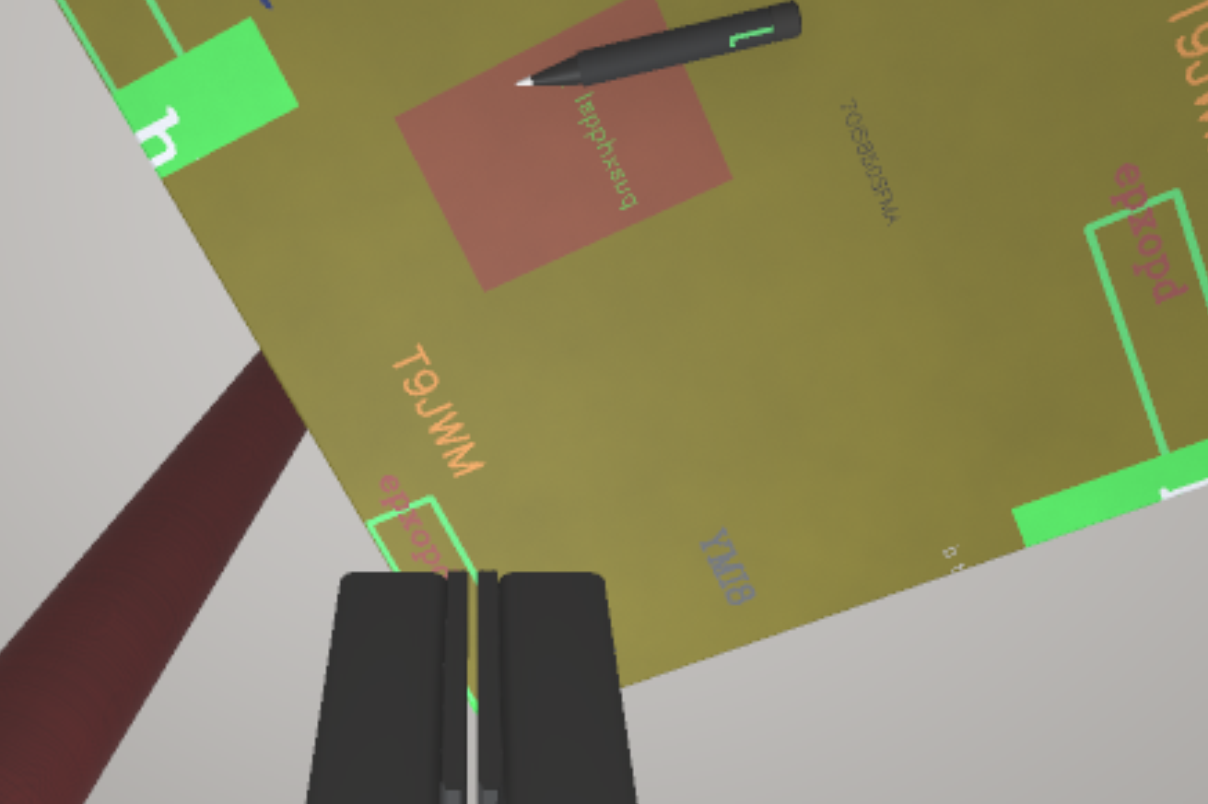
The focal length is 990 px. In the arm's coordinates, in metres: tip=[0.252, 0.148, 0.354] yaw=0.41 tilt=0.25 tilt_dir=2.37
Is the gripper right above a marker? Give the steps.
Marker: at (673, 48)
Going straight down, the gripper lands at: (545, 157)
Error right in the picture ≈ 0.043 m
Error up in the picture ≈ 0.040 m
Picture right, in the arm's axes = (cos(yaw), sin(yaw)) = (cos(0.41), sin(0.41)) = (0.917, 0.399)
Picture up, in the arm's axes = (-sin(yaw), cos(yaw)) = (-0.399, 0.917)
Move = error right × picture right + error up × picture up = 0.043 × (0.917, 0.399) + 0.040 × (-0.399, 0.917) = (0.023, 0.054) m
Goal = tip + move = (0.252, 0.148) + (0.023, 0.054) = (0.275, 0.202) m
Distance to move = √(0.023² + 0.054²) = 0.059 m
Lined up (within 0.02 m)? 0.059 ≥ 0.02, so no
